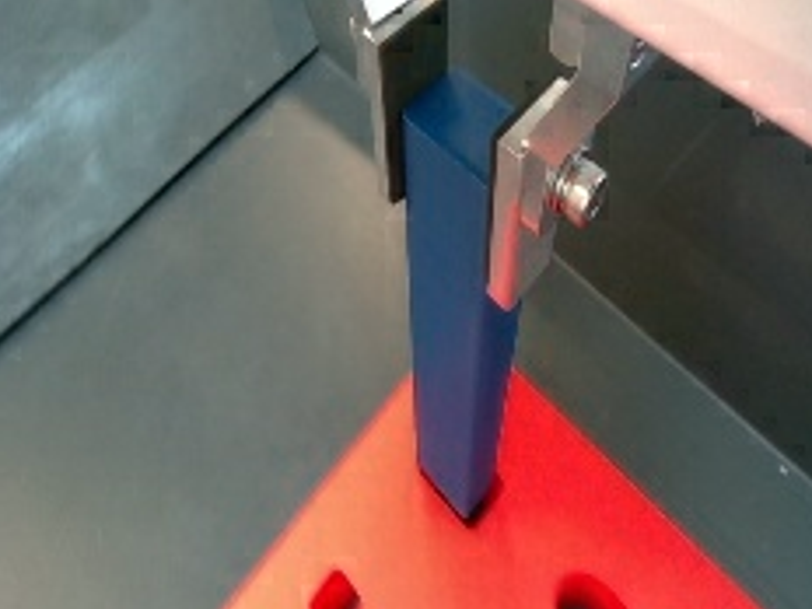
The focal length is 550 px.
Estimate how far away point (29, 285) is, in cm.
37.2
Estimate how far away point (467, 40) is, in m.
0.339
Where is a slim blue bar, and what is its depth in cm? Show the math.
Pixel: (463, 344)
Endpoints: (455, 75), (470, 512)
Span in pixels = sqrt((470 - 455)^2 + (512 - 75)^2) = 437 px
Real span: about 14.1 cm
Depth = focal length * real span / span in pixels = 550 * 14.1 / 437 = 17.7 cm
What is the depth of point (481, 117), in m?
0.135
